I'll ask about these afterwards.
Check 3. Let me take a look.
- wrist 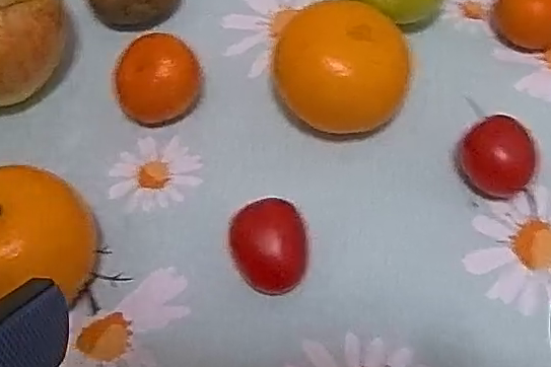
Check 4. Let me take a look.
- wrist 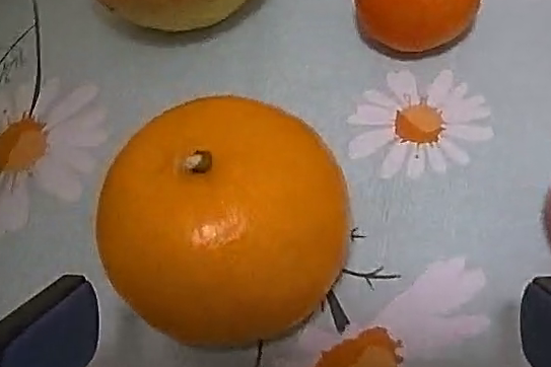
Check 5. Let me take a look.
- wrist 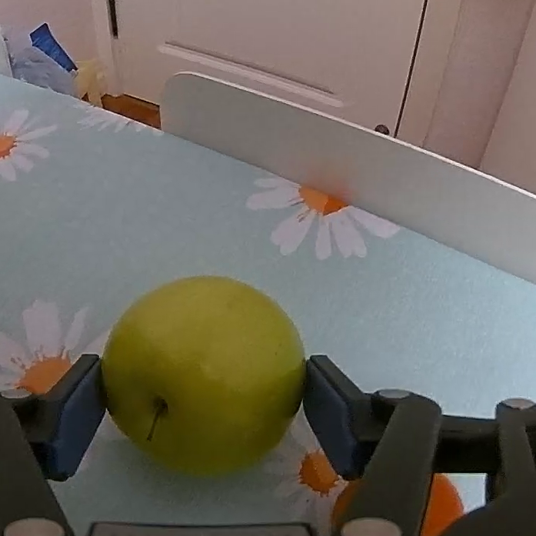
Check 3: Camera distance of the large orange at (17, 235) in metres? 0.255 m.
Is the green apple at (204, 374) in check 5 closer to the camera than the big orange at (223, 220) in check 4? Yep.
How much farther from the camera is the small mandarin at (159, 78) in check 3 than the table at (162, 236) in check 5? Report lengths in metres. 0.093 m.
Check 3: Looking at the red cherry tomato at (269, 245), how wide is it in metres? 0.029 m.
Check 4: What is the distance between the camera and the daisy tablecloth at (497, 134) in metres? 0.216 m.
